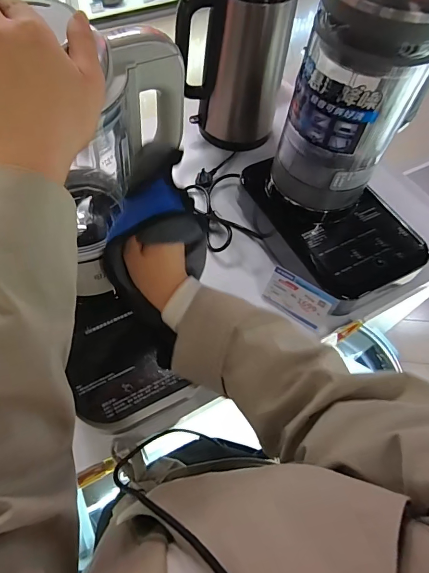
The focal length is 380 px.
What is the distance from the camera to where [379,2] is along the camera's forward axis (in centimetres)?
37.6

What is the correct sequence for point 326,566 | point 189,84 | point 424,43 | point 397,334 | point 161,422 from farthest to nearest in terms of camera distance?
1. point 397,334
2. point 189,84
3. point 161,422
4. point 424,43
5. point 326,566

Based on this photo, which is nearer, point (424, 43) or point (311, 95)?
point (424, 43)

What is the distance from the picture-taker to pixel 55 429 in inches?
10.19

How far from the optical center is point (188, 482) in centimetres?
32.5

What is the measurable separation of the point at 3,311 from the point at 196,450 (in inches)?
16.68

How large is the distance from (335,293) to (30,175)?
0.458 m

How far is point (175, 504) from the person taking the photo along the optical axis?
291 mm

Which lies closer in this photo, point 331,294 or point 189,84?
point 331,294

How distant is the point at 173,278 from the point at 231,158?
44.4 centimetres

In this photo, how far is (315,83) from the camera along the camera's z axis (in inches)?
17.39

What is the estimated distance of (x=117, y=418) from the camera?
1.509ft

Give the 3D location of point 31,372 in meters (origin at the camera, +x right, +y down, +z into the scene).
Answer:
(-0.109, 0.050, 0.223)

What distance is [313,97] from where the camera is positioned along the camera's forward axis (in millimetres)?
456

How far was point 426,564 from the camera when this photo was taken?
209 millimetres

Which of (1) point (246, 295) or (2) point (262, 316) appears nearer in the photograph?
(2) point (262, 316)

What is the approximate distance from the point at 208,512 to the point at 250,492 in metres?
0.034

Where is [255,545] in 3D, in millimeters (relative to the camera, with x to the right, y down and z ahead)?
(22, 147, 232)

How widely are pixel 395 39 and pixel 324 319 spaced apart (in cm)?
36.0

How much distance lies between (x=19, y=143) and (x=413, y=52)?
0.416 m

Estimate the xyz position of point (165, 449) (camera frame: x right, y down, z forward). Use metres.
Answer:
(-0.105, 0.327, 0.796)

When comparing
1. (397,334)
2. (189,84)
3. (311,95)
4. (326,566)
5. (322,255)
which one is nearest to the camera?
(326,566)

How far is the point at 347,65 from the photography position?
433mm
